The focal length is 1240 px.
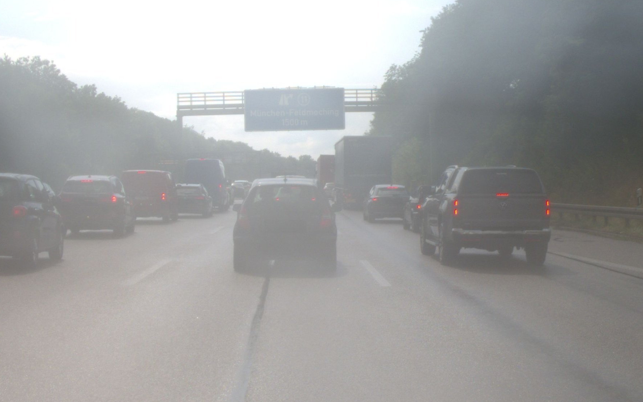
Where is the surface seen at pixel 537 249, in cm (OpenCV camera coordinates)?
(373, 84, 2139)

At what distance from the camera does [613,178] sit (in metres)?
53.5

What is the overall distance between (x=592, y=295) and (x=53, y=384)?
9.41 metres

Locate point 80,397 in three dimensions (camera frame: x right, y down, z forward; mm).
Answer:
(-1690, 1369, 8681)

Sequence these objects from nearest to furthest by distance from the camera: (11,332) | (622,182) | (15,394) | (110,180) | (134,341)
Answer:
(15,394)
(134,341)
(11,332)
(110,180)
(622,182)

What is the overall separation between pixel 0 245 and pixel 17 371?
10920 millimetres

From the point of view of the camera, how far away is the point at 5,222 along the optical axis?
802 inches

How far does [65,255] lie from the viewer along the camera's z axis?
76.9 feet

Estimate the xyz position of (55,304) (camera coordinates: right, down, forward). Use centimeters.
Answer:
(-325, 126, 1515)

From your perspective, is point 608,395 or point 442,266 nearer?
point 608,395

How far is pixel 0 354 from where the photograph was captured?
10727 millimetres

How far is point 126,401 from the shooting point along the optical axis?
28.0 ft

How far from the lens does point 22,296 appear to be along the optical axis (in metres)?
16.1

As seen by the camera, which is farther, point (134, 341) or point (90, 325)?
point (90, 325)

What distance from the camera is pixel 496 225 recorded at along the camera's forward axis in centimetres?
2136

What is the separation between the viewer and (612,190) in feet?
172

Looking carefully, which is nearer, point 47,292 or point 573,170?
point 47,292

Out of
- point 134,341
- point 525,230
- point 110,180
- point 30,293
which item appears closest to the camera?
point 134,341

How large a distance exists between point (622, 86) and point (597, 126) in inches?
226

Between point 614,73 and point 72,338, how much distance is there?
45.7 m

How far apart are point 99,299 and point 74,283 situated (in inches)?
101

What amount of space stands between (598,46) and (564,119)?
532cm

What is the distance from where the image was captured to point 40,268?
2078cm
